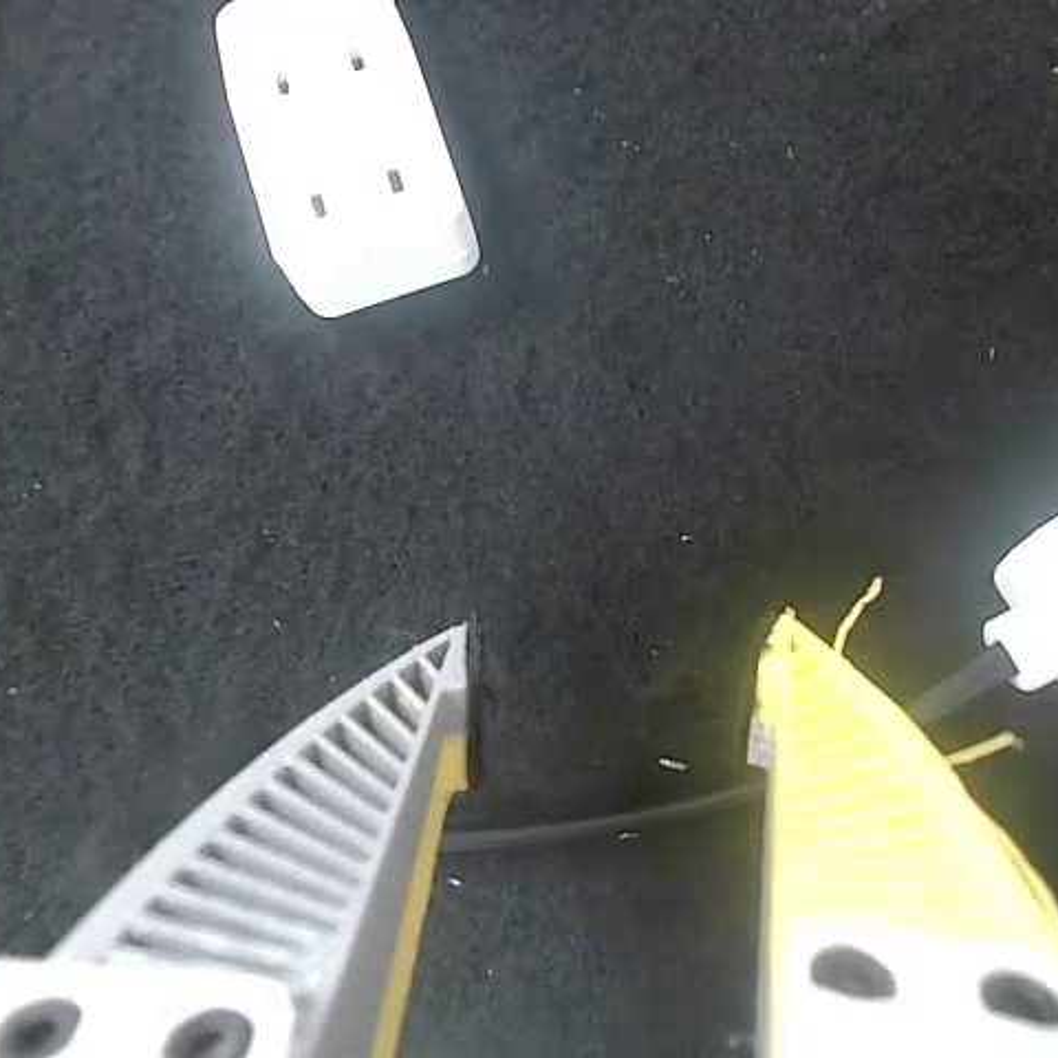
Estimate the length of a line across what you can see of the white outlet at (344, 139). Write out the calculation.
Actual span ≈ 2.9 cm
Endpoints: (248, 170), (435, 110)
Span in pixels = √((435 - 248)² + (170 - 110)²) = 196 px
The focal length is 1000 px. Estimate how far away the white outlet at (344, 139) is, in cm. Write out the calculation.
Depth = focal length × actual span / span in pixels = 1000 × 2.9 / 196 = 14.8 cm
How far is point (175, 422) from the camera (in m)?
0.164
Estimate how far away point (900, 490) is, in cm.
16.5
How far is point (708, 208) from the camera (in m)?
0.172
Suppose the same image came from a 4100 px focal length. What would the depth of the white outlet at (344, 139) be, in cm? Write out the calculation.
Depth = focal length × actual span / span in pixels = 4100 × 2.9 / 196 = 60.7 cm
